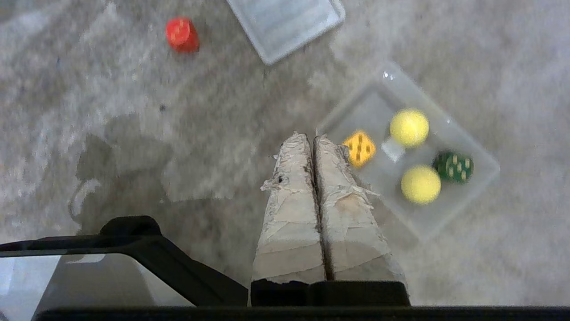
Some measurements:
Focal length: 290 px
Q1. left or right: which way must the tennis ball shift to be centred horizontally in the frame?
A1. left

Q2. The yellow die located at x=359, y=143 is the destination. Which way should the dark green die located at x=452, y=163 be pushed: left or right?
A2. left

Q3. Is the tennis ball too wide to fit between gripper fingers opened all the way to 15 cm?
A3. nope

